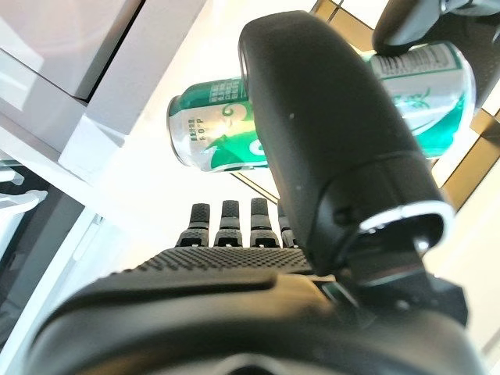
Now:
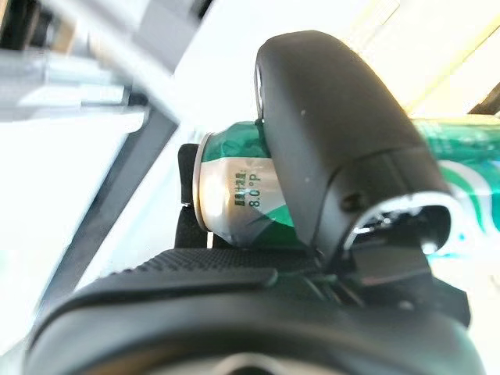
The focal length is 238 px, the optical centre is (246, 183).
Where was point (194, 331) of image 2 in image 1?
on the gripper
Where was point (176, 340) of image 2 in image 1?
on the gripper
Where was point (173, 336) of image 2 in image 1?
on the gripper
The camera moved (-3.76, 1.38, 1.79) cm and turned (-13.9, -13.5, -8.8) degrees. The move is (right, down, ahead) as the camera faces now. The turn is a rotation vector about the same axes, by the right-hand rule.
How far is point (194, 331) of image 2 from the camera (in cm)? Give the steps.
Same point in image 1: it moves with the camera, so can't triangulate
Depth by eye: about 4.4 cm
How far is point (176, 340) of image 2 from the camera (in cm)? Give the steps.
Same point in image 1: it moves with the camera, so can't triangulate
Depth by eye: about 4.4 cm
